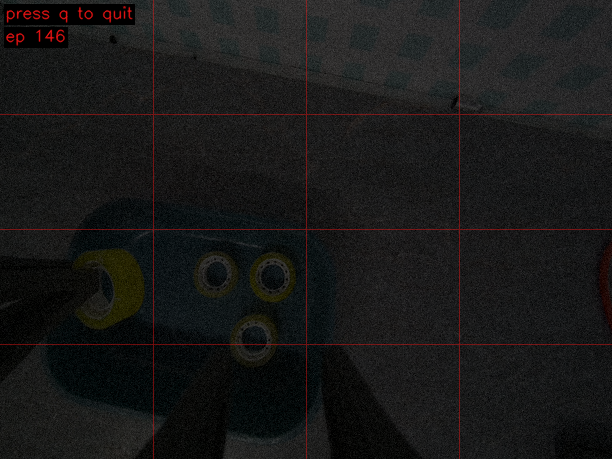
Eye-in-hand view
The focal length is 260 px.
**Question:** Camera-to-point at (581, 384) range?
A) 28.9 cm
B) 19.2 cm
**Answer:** A) 28.9 cm

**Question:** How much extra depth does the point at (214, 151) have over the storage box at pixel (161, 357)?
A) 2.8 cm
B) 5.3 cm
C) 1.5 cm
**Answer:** B) 5.3 cm

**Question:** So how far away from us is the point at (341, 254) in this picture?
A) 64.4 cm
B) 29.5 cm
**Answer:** B) 29.5 cm

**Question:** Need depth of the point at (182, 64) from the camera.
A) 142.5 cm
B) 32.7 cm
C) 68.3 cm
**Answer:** B) 32.7 cm

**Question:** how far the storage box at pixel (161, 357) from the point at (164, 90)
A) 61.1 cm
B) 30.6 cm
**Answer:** B) 30.6 cm

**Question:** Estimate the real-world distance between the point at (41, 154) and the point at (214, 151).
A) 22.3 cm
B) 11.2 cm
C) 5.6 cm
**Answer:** A) 22.3 cm

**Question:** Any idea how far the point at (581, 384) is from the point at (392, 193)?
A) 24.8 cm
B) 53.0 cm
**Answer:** A) 24.8 cm

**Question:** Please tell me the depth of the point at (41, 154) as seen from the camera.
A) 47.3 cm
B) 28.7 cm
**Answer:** B) 28.7 cm

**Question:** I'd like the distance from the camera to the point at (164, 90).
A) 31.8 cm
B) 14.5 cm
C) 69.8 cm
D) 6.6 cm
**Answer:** A) 31.8 cm

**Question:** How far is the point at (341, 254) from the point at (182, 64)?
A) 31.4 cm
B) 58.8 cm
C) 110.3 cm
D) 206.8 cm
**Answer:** A) 31.4 cm

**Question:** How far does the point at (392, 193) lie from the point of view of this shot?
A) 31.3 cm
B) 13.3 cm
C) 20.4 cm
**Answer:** A) 31.3 cm

